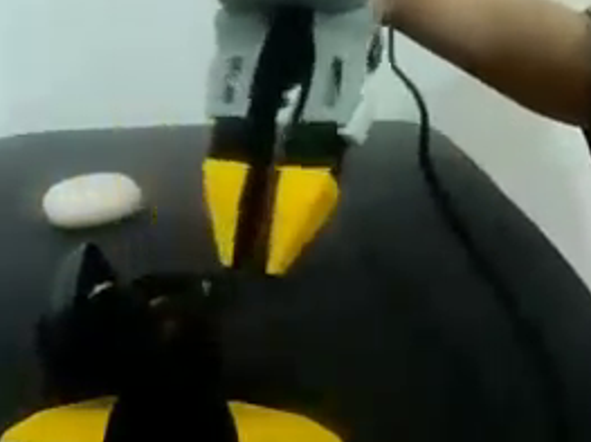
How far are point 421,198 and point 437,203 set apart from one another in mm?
14

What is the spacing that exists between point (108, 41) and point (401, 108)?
438mm

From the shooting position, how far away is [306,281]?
0.707ft

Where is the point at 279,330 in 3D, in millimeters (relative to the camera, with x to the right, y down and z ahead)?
(-5, 41, 177)

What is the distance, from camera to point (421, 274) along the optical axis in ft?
0.71

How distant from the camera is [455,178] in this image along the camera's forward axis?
1.200 ft

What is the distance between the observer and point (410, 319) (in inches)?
7.18

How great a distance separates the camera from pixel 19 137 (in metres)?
0.65

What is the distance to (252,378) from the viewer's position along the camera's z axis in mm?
150

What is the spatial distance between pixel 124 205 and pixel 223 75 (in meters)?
0.11

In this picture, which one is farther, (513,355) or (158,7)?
(158,7)

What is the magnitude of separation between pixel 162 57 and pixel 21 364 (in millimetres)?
580

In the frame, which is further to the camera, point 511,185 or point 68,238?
point 511,185

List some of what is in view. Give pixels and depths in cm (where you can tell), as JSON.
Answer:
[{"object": "black case", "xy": [124, 315]}, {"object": "white case", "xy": [93, 200], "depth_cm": 26.9}]

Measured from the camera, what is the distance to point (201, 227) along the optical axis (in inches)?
10.86

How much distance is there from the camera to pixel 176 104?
664 millimetres

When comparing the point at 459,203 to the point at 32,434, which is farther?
the point at 459,203

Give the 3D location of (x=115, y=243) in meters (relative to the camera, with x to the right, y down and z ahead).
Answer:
(-0.100, 0.013, 0.253)
